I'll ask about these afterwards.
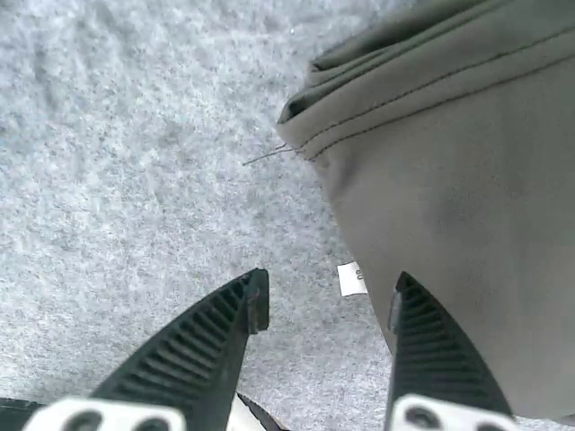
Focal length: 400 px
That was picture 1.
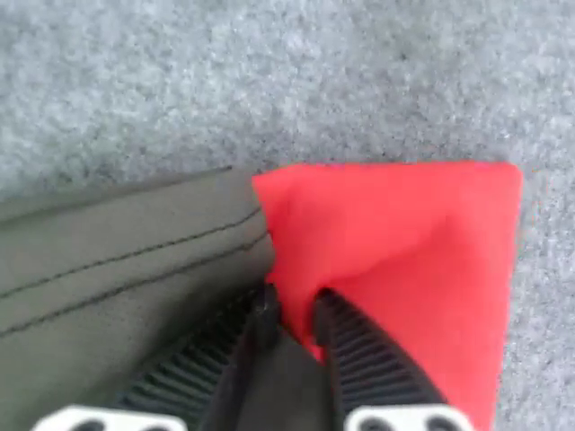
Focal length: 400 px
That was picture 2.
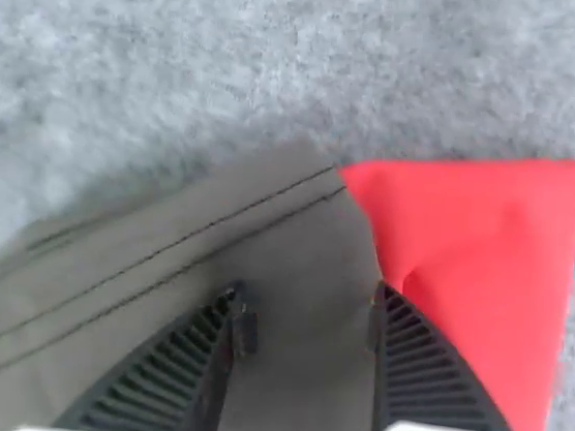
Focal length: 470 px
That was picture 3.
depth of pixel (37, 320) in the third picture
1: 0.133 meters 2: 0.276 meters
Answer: 1
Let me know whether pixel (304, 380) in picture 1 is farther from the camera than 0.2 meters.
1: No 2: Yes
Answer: 2
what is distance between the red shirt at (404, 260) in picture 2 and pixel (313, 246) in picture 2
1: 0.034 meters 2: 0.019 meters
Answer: 1
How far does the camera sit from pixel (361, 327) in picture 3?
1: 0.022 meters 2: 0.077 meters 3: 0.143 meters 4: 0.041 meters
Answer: 3
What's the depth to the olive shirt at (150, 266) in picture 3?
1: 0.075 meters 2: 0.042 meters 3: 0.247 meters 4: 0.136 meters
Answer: 4
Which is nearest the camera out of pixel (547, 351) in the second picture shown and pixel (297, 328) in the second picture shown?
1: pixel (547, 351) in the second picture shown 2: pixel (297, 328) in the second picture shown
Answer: 2
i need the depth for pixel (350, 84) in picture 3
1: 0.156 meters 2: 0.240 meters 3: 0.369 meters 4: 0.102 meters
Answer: 1
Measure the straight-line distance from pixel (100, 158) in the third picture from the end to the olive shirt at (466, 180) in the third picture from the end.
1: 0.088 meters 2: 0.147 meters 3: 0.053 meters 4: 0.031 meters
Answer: 2
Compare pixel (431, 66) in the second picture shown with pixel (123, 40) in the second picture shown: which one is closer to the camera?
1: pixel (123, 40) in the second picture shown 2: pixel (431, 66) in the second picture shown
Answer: 1
